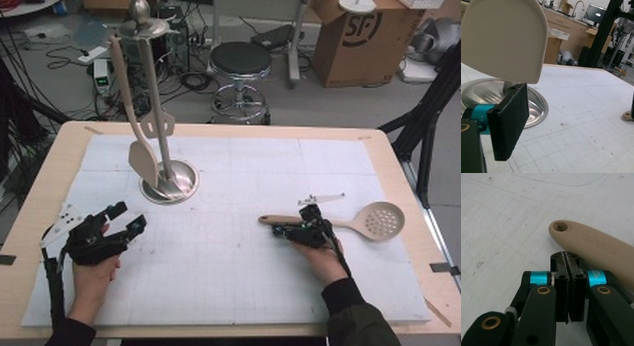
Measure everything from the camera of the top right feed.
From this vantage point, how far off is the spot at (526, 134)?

~22.1 cm

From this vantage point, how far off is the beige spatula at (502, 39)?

~19.9 cm

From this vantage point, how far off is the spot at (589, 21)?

~347.4 cm

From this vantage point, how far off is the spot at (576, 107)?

~33.0 cm

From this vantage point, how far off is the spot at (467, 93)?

~25.6 cm

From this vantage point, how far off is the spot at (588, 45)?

~317.4 cm

